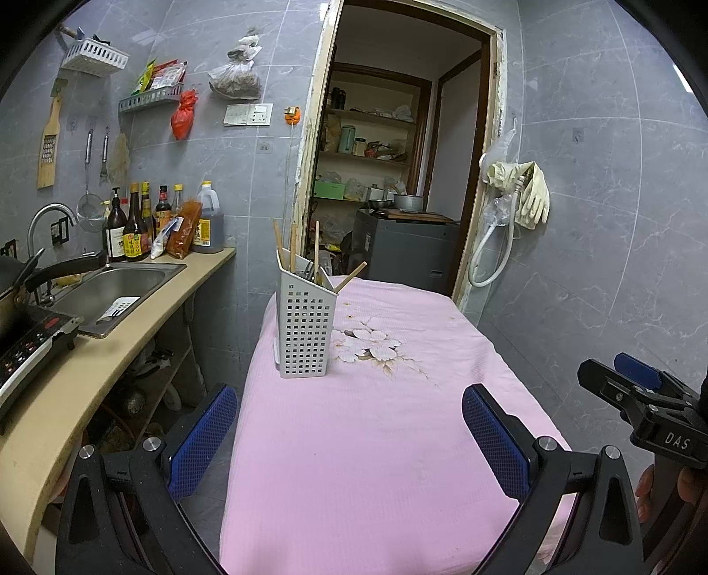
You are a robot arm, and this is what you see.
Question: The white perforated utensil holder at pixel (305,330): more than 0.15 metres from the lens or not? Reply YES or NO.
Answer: YES

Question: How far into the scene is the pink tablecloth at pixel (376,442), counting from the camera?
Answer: About 0.305 metres from the camera.

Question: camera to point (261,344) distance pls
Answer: Point (261,344) sits about 0.451 metres away.

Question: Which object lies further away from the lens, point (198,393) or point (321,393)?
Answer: The farther one is point (198,393).

